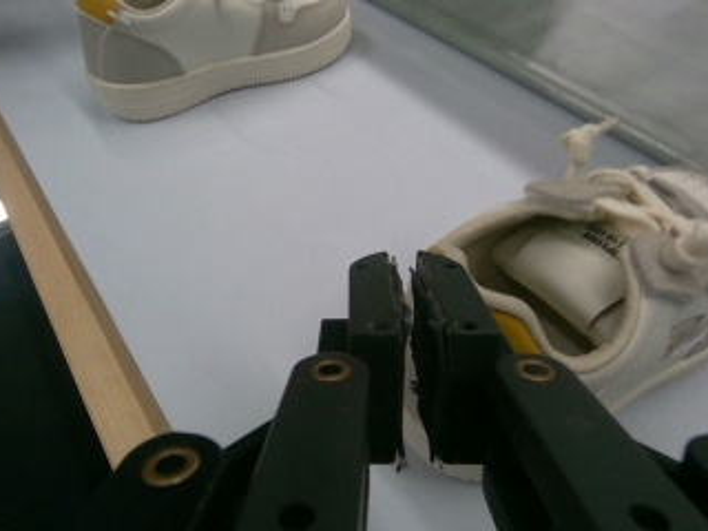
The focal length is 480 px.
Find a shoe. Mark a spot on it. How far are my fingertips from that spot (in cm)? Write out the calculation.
Where the fingertips would meet: at (400, 293), depth: about 11.2 cm
Shoe: at (175, 51), depth: about 24.8 cm
Forward = object depth - fingertip depth = 24.8 - 11.2 = 13.6 cm
Right of the fingertips: about -10.5 cm
Down from the fingertips: about -11.7 cm
Total distance = sqrt(forward^2 + right^2 + down^2) = sqrt(13.6^2 + (-10.5)^2 + (-11.7)^2) = 20.8 cm
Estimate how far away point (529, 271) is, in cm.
15.1
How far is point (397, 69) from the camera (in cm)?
30.5
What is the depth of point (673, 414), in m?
0.16
